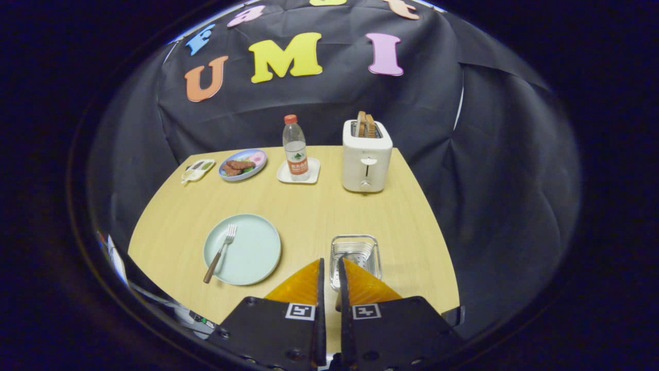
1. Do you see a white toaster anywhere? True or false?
True.
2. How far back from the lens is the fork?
11.5in.
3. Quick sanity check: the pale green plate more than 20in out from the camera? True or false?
False.
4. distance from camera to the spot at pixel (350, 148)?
14.5in.
